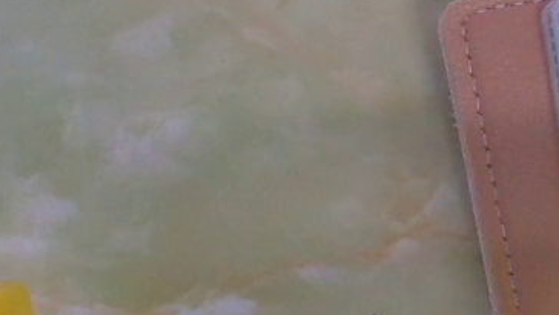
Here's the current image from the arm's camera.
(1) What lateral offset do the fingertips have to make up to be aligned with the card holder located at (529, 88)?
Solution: right: 3.2 cm
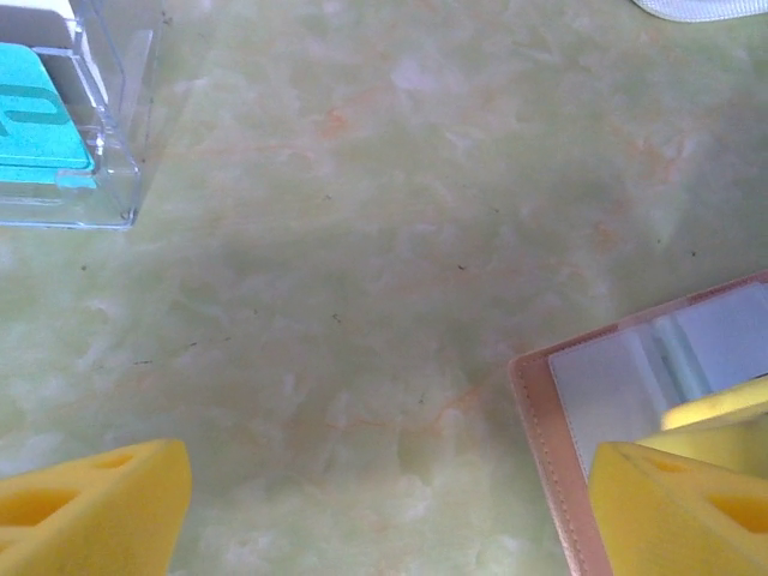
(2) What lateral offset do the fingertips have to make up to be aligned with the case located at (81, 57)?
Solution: left: 8.8 cm
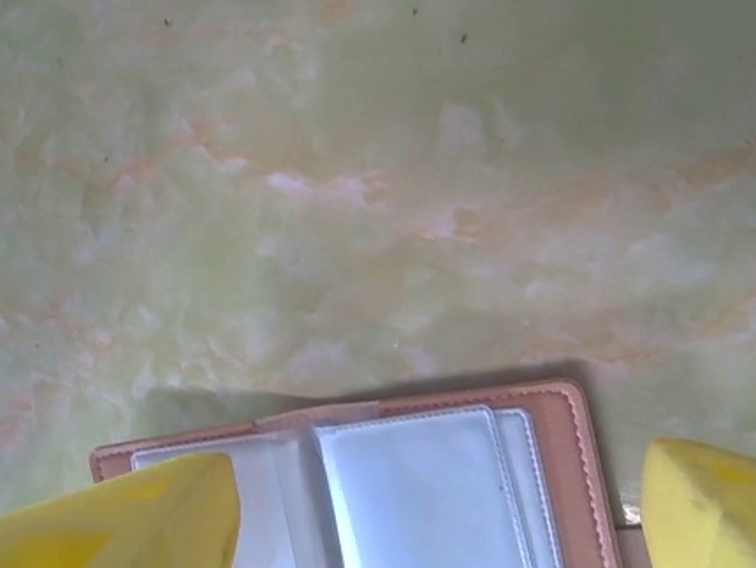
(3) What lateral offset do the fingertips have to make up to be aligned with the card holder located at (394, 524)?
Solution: left: 1.0 cm
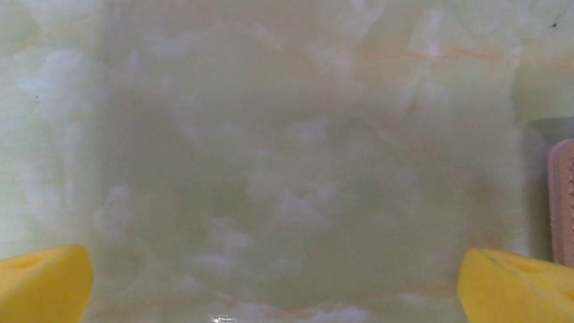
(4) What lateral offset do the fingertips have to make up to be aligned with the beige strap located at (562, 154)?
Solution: right: 7.1 cm
